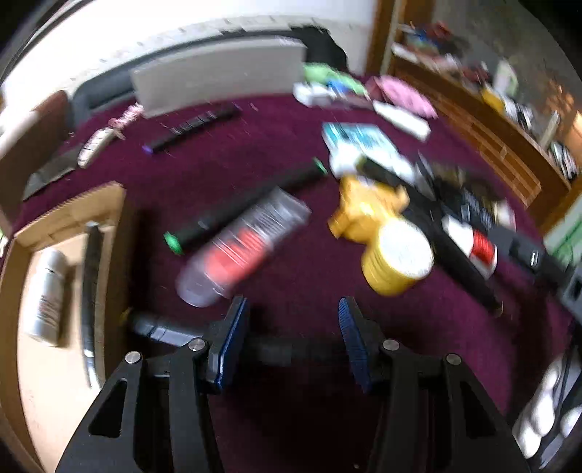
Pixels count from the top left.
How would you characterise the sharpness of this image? The image is somewhat soft and blurry.
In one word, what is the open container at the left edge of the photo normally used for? Storage
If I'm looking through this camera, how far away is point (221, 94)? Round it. 0.29 m
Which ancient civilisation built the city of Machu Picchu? The Inca civilisation
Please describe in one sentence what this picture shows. A dark gripper reaches over a table covered with a dark purple cloth, on which assorted small items, including pen-like objects, a clear plastic package and an open box, are scattered.
